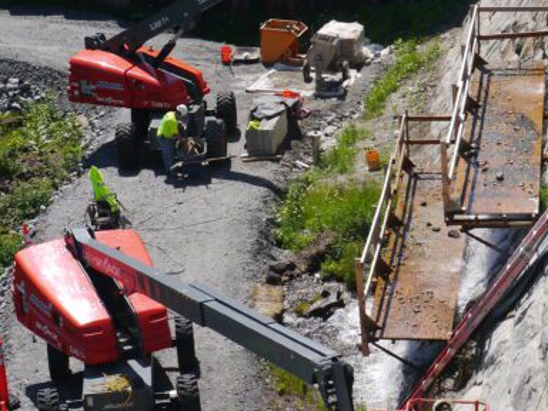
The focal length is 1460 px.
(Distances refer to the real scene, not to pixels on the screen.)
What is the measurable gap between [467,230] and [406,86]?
8.09 meters

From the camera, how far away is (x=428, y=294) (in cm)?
1483

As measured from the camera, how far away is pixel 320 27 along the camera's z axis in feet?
87.0

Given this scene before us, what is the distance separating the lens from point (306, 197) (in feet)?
65.0

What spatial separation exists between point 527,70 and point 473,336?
170 inches

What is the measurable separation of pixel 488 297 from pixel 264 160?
756 centimetres

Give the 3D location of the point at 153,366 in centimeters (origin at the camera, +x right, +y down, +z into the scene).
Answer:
(-125, 167, 1545)

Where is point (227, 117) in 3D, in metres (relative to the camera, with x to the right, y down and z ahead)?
(-0.70, -1.32, 22.00)

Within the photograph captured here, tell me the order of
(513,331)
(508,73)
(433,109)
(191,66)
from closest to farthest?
1. (513,331)
2. (508,73)
3. (433,109)
4. (191,66)

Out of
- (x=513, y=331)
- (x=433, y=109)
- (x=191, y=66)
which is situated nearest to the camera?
(x=513, y=331)

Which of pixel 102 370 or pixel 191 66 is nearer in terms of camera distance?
pixel 102 370

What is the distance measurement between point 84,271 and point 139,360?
3.97ft

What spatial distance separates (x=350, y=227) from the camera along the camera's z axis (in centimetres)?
1867

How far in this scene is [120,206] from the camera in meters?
19.8

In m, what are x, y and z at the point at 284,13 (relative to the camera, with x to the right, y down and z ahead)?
(0.20, -3.63, 27.51)

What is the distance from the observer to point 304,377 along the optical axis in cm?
1188

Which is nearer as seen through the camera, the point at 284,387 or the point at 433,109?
the point at 284,387

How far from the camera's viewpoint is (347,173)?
801 inches

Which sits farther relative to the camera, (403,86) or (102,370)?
(403,86)

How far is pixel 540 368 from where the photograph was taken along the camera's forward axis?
41.2ft

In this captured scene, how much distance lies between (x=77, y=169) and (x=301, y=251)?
14.9 feet

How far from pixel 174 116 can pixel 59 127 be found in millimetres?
3052

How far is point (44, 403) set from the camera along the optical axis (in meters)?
14.6
